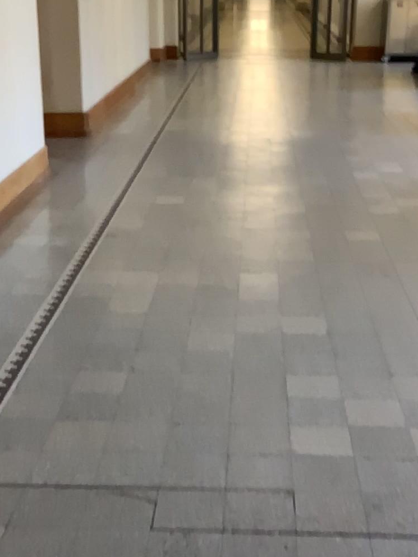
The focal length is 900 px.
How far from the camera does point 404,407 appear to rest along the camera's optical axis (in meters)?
3.21

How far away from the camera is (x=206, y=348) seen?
372 centimetres

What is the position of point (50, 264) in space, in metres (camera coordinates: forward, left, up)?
(4.64, 0.81, 0.07)

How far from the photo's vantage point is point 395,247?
16.2 ft

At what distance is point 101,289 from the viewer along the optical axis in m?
4.33

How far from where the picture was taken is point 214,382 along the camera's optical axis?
3.42 meters

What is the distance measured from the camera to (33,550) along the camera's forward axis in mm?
2427

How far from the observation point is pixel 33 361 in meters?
3.57

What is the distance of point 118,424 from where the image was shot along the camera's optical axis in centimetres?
310

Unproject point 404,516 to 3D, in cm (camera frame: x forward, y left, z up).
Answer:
(258, -55, -67)

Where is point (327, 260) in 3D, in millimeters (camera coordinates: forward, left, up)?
(4751, -627, 96)

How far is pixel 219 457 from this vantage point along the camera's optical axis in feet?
9.48
